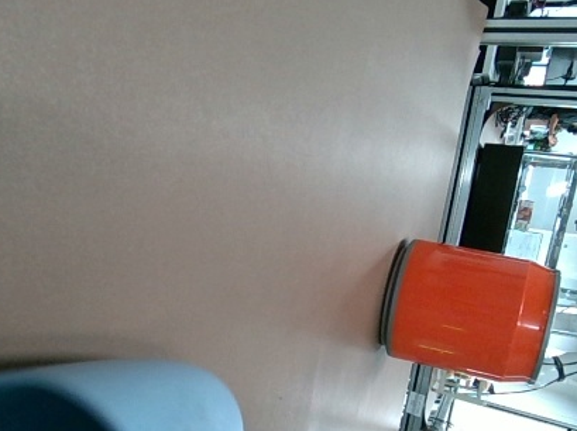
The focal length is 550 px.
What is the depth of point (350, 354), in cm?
63.8
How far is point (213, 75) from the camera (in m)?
0.253
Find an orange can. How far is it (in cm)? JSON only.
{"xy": [464, 310], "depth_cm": 70.7}
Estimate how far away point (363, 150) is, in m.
0.510
